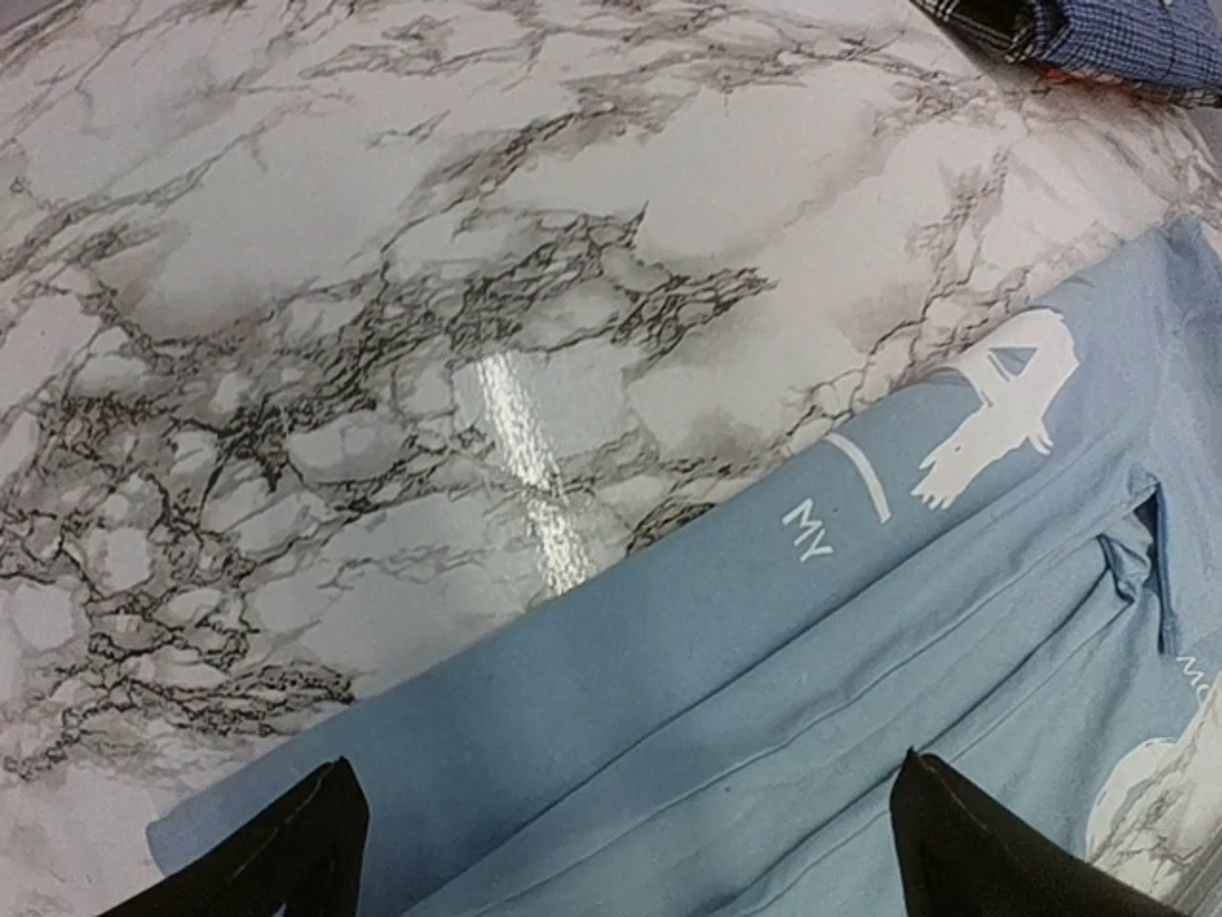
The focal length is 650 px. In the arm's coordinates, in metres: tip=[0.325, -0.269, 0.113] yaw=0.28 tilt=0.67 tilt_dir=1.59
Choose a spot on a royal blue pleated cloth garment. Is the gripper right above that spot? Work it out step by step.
Royal blue pleated cloth garment: at (974, 581)
Spot straight below the gripper: (564, 713)
Offset right in the picture ≈ 0.151 m
Offset up in the picture ≈ 0.037 m
Picture right, in the arm's axes = (cos(yaw), sin(yaw)) = (cos(0.28), sin(0.28)) = (0.961, 0.276)
Picture up, in the arm's axes = (-sin(yaw), cos(yaw)) = (-0.276, 0.961)
Move = offset right * picture right + offset up * picture up = 0.151 * (0.961, 0.276) + 0.037 * (-0.276, 0.961) = (0.135, 0.077) m
New position = tip + move = (0.325, -0.269) + (0.135, 0.077) = (0.460, -0.192) m
Length of the move = sqrt(0.135^2 + 0.077^2) = 0.155 m
Lined up (within 0.02 m)? 0.155 >= 0.02, so no
